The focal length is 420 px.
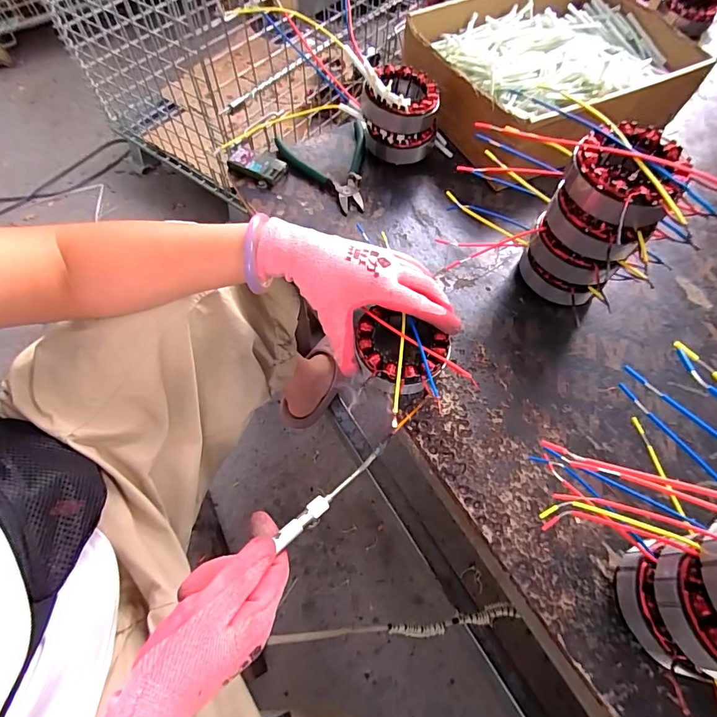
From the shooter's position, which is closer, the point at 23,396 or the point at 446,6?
the point at 23,396

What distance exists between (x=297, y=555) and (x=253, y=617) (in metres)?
0.610

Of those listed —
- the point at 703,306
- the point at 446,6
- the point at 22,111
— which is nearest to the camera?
the point at 703,306

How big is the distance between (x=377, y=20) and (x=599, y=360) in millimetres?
1234

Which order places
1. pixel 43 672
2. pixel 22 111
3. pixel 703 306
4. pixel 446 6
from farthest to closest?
1. pixel 22 111
2. pixel 446 6
3. pixel 703 306
4. pixel 43 672

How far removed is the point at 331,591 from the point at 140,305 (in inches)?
26.26

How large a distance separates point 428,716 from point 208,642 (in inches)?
26.67

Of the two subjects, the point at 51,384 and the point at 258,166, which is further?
the point at 258,166

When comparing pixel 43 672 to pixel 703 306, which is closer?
pixel 43 672

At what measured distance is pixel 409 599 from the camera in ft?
2.629

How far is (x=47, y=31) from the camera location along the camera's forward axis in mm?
1493

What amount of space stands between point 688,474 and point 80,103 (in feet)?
6.566

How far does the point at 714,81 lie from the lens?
73.9 centimetres

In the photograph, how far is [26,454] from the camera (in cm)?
34.8

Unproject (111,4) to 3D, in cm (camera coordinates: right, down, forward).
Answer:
(-55.2, -79.1, 93.8)

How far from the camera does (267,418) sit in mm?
962

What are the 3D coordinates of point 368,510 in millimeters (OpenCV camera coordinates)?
(20, 313, 866)

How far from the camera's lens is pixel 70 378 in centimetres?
39.9

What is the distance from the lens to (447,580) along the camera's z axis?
0.674m

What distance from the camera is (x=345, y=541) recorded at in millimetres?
842

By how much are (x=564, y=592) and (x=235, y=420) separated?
1.274ft

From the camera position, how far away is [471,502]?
35.0cm

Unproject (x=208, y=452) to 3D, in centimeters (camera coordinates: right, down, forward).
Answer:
(-18.8, 11.7, 52.5)
